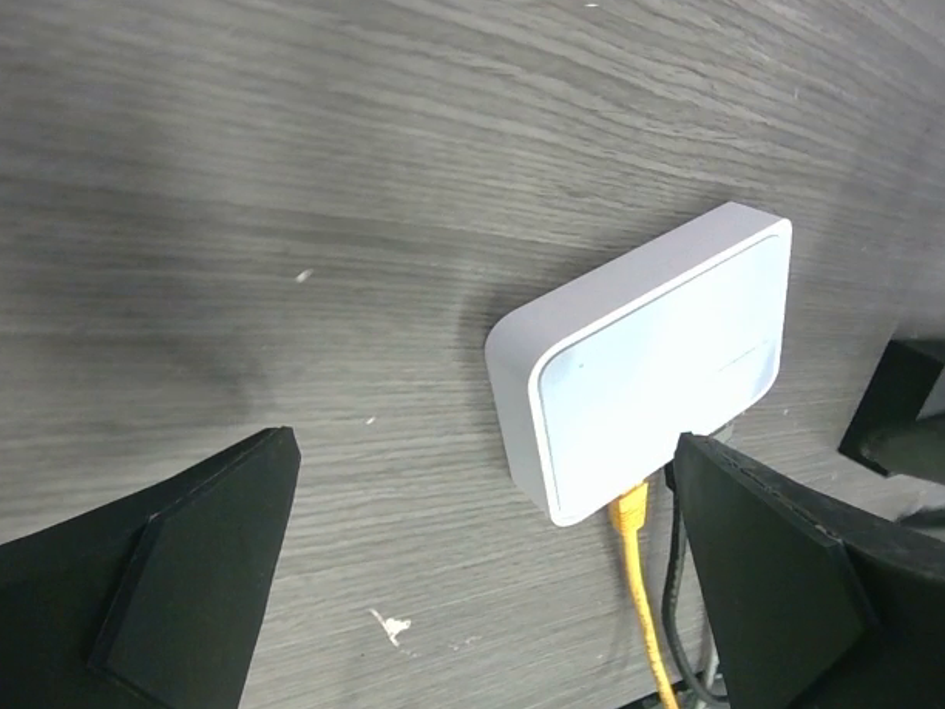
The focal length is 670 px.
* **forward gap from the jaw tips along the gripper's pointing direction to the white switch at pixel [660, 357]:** 44 millimeters.
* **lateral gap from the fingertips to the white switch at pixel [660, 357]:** 52 millimeters right.
